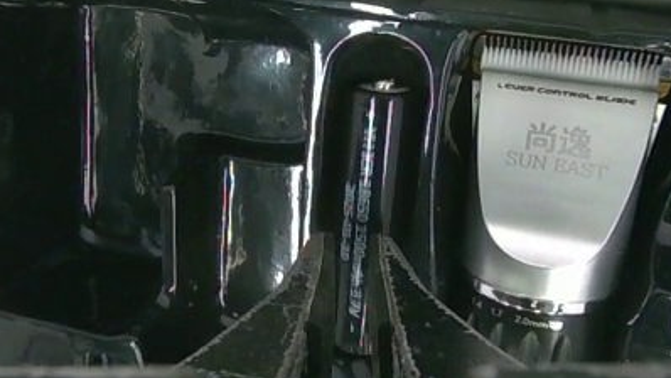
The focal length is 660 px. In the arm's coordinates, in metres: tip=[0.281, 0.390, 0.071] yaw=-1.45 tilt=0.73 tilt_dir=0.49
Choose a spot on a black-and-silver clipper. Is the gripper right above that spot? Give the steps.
Black-and-silver clipper: pixel (567, 176)
Going straight down, the gripper lands at: (361, 241)
Gap right in the picture ~ 0.045 m
Gap up in the picture ~ 0.017 m
Picture right, in the arm's axes = (cos(yaw), sin(yaw)) = (cos(-1.45), sin(-1.45)) = (0.121, -0.993)
Picture up, in the arm's axes = (-sin(yaw), cos(yaw)) = (0.993, 0.121)
Move = gap right * picture right + gap up * picture up = 0.045 * (0.121, -0.993) + 0.017 * (0.993, 0.121) = (0.022, -0.043) m
New position = tip + move = (0.281, 0.390) + (0.022, -0.043) = (0.303, 0.347) m
Length of the move = sqrt(0.022**2 + (-0.043)**2) = 0.048 m
Lined up (within 0.02 m)? 0.048 >= 0.02, so no
